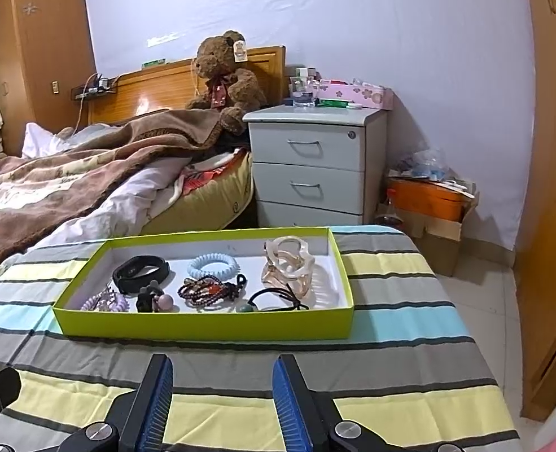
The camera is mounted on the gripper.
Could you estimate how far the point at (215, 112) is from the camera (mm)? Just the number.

1325

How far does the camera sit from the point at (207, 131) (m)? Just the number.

1.251

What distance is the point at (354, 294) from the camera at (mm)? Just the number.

343

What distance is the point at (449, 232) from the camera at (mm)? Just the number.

1139

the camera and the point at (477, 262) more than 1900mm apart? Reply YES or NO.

NO.

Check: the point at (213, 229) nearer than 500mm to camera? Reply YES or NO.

NO.

